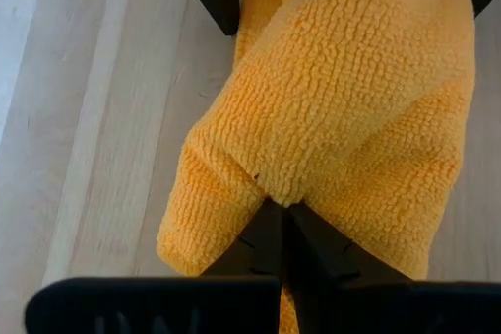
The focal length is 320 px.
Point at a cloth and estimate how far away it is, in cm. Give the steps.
Location: (330, 128)
Edge pixels: (196, 124), (464, 129)
Size in the image = √((464 - 196)² + (129 - 124)²) = 268 px
Actual size ≈ 7.6 cm
Distance = focal length · actual size / size in the image = 320 · 7.6 / 268 = 9.1 cm
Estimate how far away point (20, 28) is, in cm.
17.0
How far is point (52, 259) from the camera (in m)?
0.139
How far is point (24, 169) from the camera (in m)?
0.152
